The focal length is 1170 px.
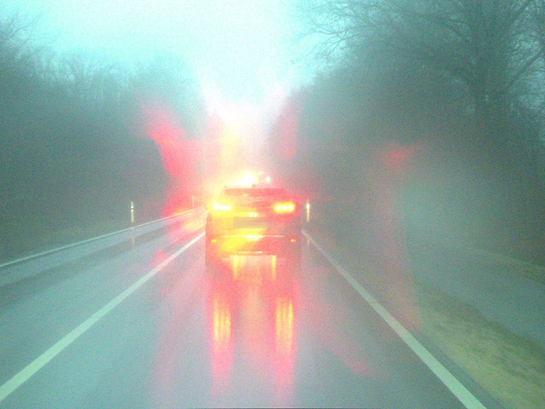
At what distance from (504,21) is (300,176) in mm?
24691

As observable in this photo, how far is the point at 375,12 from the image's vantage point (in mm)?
40811

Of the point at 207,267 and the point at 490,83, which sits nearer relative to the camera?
the point at 207,267

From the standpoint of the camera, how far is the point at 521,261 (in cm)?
2688

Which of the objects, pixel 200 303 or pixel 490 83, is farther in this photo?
pixel 490 83

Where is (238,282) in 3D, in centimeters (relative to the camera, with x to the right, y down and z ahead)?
(-58, 133, 2006)

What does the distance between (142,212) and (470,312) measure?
133 feet

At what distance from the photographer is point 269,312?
20.0m

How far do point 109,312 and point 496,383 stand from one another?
231 inches

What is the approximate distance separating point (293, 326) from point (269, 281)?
879 mm

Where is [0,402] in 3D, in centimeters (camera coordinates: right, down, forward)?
(-189, 137, 813)

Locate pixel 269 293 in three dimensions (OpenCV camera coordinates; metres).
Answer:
(-0.04, 1.53, 20.09)

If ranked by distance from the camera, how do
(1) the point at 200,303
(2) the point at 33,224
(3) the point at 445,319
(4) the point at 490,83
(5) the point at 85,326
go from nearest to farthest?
(5) the point at 85,326
(3) the point at 445,319
(1) the point at 200,303
(4) the point at 490,83
(2) the point at 33,224

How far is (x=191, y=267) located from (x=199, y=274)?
216mm

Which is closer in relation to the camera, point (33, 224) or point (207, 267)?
point (207, 267)

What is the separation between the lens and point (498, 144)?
4394cm

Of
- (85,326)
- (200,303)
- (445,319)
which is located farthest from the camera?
(200,303)

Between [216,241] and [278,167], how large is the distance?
1653mm

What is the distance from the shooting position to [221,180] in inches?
790

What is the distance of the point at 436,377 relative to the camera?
954 centimetres

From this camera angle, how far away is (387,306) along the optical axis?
47.8ft

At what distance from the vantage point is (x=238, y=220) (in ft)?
65.6

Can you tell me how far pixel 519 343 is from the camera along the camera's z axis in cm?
1204
